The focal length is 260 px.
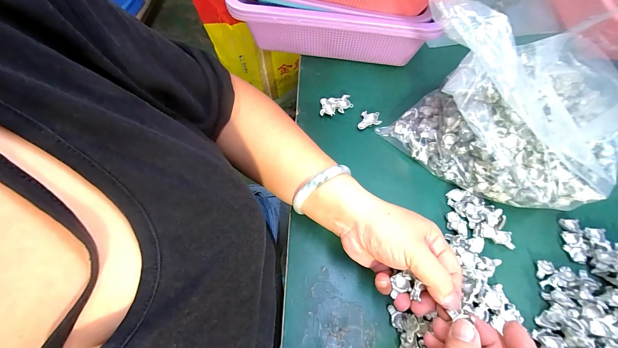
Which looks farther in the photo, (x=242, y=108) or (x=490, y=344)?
(x=242, y=108)

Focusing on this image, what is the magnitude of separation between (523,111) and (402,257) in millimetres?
212

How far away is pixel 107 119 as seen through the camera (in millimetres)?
134

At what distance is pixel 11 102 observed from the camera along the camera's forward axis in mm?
108

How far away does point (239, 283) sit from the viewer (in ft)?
0.608

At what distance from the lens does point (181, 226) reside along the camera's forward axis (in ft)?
0.516

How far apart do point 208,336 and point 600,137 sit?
43.5 centimetres

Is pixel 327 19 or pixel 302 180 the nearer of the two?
pixel 302 180

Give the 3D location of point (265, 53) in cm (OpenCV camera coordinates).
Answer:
(-14.1, -38.9, 84.5)

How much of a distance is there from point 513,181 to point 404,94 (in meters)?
0.185

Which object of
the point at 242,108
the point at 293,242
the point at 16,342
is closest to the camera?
the point at 16,342

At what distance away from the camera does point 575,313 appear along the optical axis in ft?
0.821

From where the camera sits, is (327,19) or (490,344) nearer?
(490,344)

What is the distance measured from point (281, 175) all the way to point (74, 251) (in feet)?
0.520

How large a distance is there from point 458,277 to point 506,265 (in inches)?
4.88

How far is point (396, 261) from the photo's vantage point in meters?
0.208

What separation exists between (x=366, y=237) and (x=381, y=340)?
12.1 centimetres

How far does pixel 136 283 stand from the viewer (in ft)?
0.455

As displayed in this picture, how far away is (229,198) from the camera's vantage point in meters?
0.187

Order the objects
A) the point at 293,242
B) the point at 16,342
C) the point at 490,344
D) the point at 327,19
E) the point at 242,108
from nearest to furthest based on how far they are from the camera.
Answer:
the point at 16,342
the point at 490,344
the point at 242,108
the point at 293,242
the point at 327,19

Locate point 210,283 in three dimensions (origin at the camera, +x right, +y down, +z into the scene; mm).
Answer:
(-59, 65, 157)

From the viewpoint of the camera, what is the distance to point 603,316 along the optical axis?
245 mm

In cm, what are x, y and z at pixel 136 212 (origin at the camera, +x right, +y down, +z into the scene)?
(-9.2, 2.0, 14.0)
